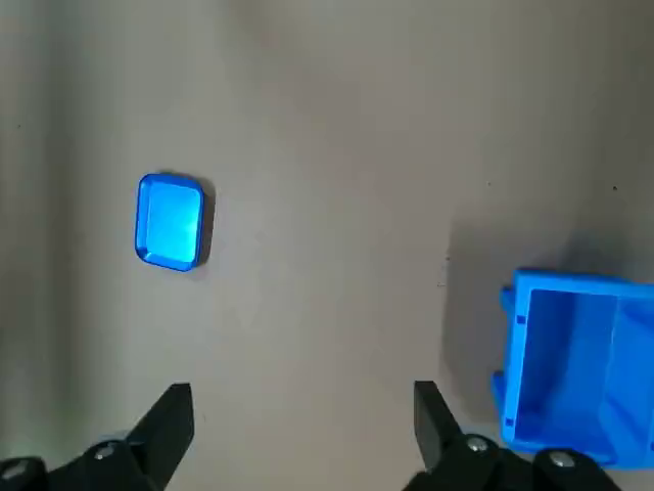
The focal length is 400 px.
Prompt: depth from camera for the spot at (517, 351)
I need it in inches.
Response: Maybe 12.4 in.

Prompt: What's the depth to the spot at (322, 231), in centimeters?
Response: Its depth is about 42.6 cm.

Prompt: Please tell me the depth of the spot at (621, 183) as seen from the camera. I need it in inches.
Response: Maybe 13.6 in.

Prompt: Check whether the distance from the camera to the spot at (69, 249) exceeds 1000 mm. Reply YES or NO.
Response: NO

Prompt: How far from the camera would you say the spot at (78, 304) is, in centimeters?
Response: Around 53.6 cm.

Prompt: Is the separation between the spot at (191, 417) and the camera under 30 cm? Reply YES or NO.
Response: YES

